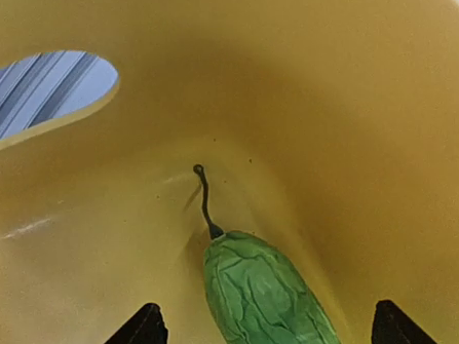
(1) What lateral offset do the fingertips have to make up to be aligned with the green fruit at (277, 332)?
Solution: 0.3 centimeters to the right or so.
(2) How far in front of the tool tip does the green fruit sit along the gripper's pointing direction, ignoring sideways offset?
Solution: About 0.6 centimeters, forward only.
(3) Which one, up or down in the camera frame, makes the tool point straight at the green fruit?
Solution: Down, as the camera sees it.
